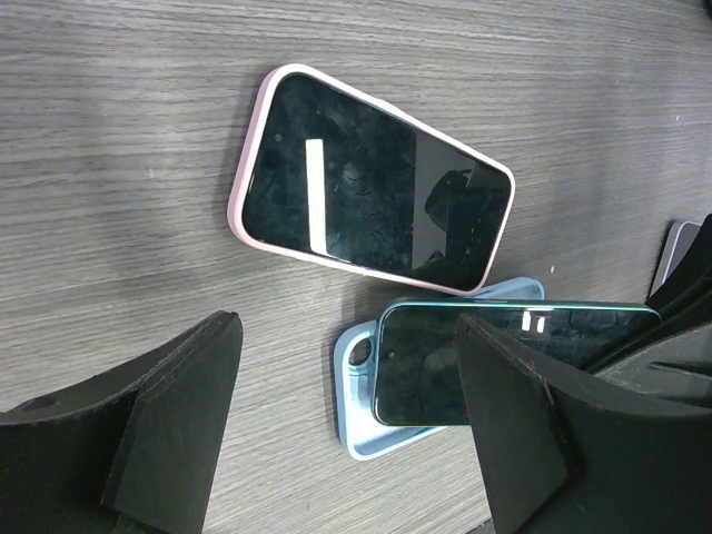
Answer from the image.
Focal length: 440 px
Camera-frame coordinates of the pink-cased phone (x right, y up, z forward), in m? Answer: -0.043, 0.039, 0.167
